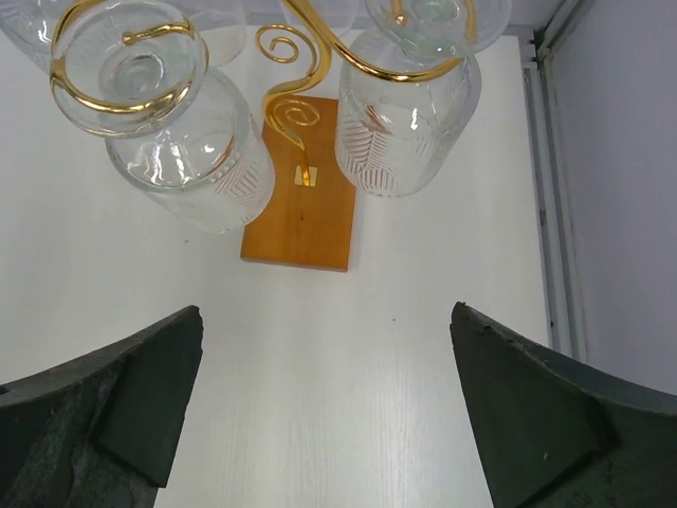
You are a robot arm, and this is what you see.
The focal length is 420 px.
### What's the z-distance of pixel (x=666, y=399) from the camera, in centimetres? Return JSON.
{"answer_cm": 7.0}

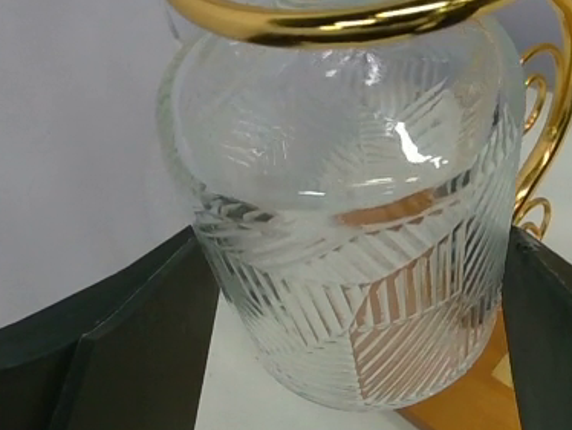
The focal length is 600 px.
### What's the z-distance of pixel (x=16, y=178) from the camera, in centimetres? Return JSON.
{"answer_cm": 37.6}

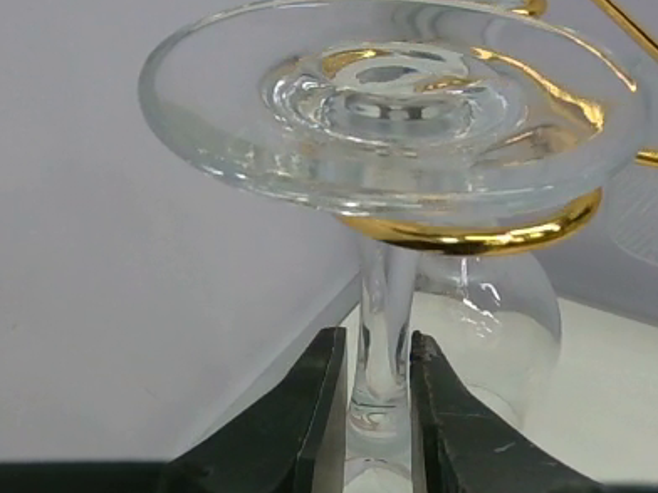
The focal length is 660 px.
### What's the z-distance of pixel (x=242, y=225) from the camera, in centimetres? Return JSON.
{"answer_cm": 48.6}

